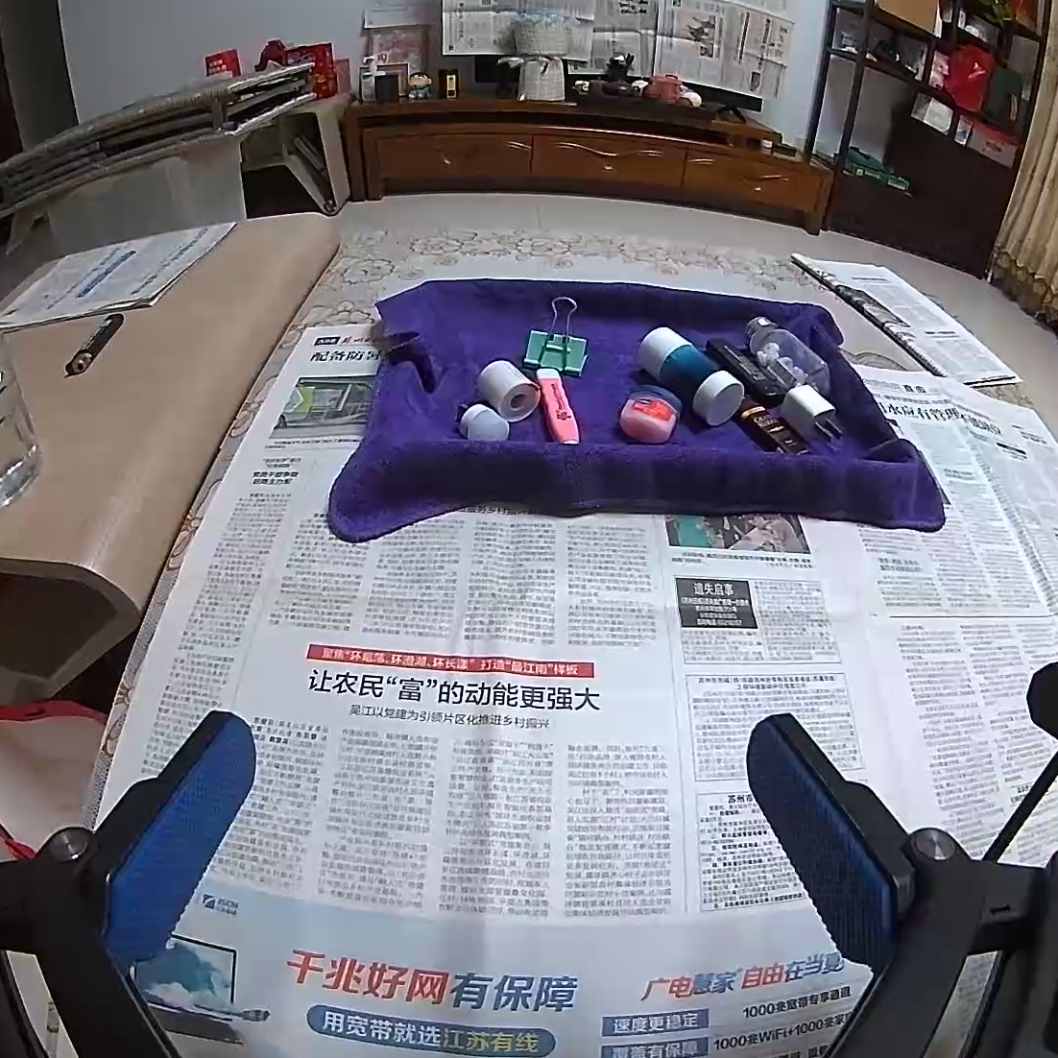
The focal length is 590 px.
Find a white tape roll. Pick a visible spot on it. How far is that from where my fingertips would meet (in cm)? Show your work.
Where the fingertips would meet: at (501, 705), depth ≈ 13.1 cm
White tape roll: at (508, 392), depth ≈ 35.5 cm
Ahead = object depth - fingertip depth = 35.5 - 13.1 = 22.4 cm
Right of the fingertips ≈ 0.4 cm
Down from the fingertips ≈ -13.3 cm
Straight-line distance = √(ahead² + right² + down²) = √(22.4² + 0.4² + (-13.3)²) = 26.1 cm
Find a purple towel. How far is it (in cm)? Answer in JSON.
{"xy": [412, 469], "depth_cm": 31.3}
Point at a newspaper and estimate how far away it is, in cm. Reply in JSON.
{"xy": [502, 885], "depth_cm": 20.6}
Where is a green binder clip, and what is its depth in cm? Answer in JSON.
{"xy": [556, 348], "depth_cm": 40.5}
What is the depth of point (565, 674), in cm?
26.7
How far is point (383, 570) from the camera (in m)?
0.30
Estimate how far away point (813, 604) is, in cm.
29.1
